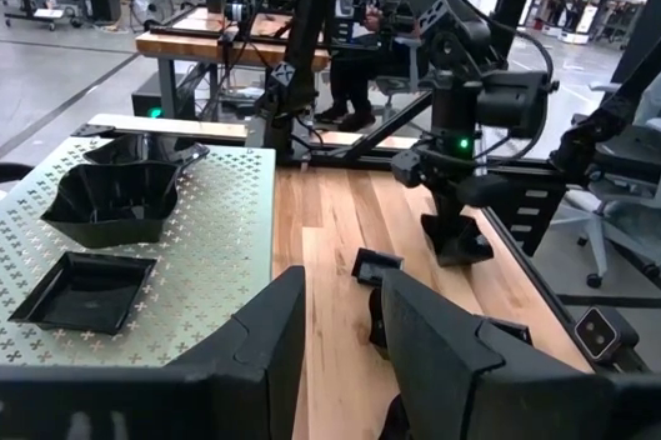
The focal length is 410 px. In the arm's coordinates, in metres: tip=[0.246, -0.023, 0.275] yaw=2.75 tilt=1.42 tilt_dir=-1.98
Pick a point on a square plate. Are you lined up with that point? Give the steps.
Square plate: at (80, 298)
Going straight down, the gripper lands: below the image
Offset right in the image ≈ -0.148 m
Offset up in the image ≈ 0.109 m
Image right, in the arm's axes = (cos(yaw), sin(yaw)) = (cos(2.75), sin(2.75)) = (-0.924, 0.382)
Image up, in the arm's axes = (-sin(yaw), cos(yaw)) = (-0.382, -0.924)
Move = offset right × image right + offset up × image up = -0.148 × (-0.924, 0.382) + 0.109 × (-0.382, -0.924) = (0.095, -0.157) m
Target = tip + move = (0.246, -0.023) + (0.095, -0.157) = (0.341, -0.180) m
Length of the move = √(0.095² + (-0.157)²) = 0.184 m
Lined up (within 0.02 m)? 0.184 ≥ 0.02, so no
